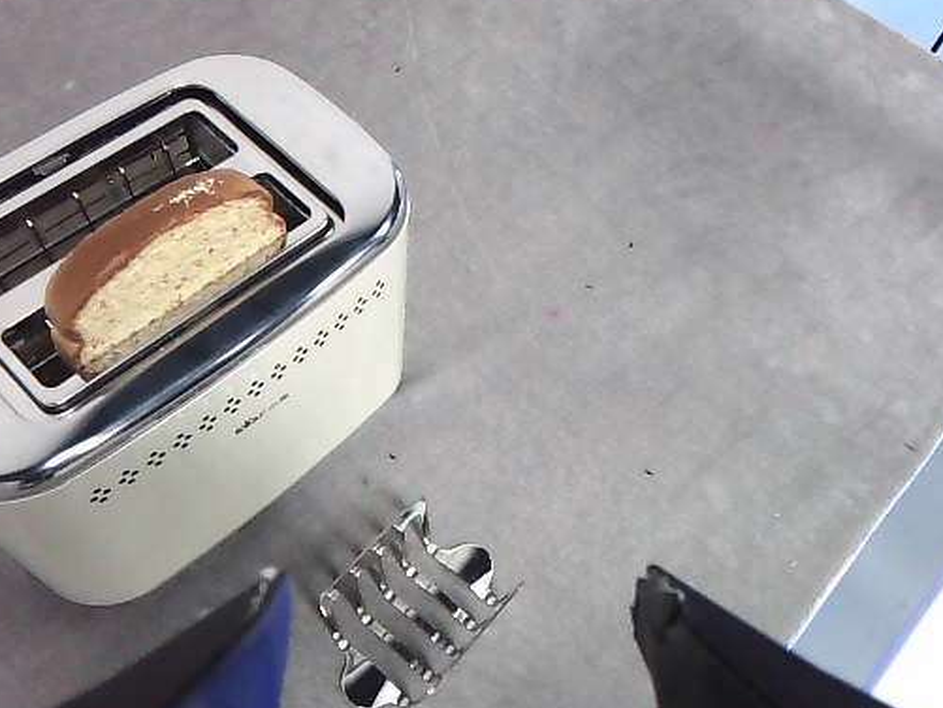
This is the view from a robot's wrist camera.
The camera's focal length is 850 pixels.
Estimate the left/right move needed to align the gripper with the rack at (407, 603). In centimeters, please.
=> left by 3.5 centimeters
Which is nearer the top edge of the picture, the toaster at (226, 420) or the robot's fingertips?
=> the toaster at (226, 420)
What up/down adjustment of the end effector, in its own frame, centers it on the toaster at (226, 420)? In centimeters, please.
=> down by 6.5 centimeters
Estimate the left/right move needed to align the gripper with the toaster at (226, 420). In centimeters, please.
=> left by 11.0 centimeters
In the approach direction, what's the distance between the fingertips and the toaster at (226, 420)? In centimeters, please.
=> 25.6 centimeters
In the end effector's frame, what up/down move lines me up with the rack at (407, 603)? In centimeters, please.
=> down by 20.4 centimeters
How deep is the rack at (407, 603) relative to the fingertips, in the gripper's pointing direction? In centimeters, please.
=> 32.1 centimeters
